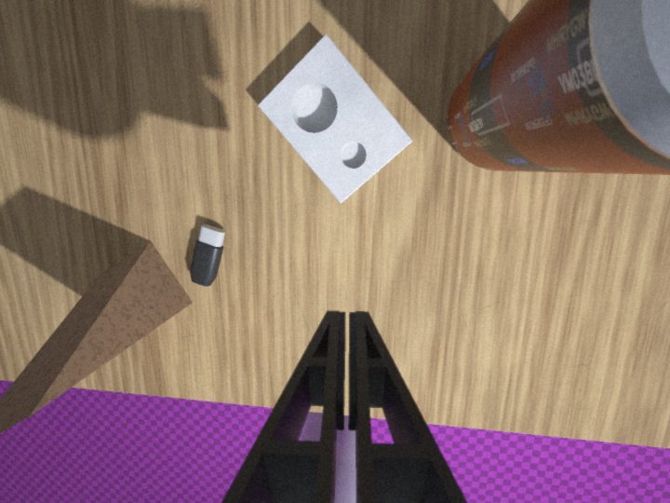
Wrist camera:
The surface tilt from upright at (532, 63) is 0°.
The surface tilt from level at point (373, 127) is 0°.
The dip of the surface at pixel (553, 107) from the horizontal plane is 90°.
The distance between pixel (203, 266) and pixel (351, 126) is 0.114 metres.
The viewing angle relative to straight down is 15°.
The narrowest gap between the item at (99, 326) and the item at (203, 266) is 0.013 metres.
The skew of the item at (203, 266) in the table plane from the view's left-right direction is 72°.
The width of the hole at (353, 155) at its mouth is 0.013 metres.
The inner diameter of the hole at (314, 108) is 0.023 metres.
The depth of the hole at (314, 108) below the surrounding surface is 0.013 metres.
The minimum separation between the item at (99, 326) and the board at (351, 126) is 0.106 metres.
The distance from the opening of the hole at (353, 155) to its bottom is 0.006 metres.
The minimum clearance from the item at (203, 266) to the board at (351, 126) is 0.063 metres.
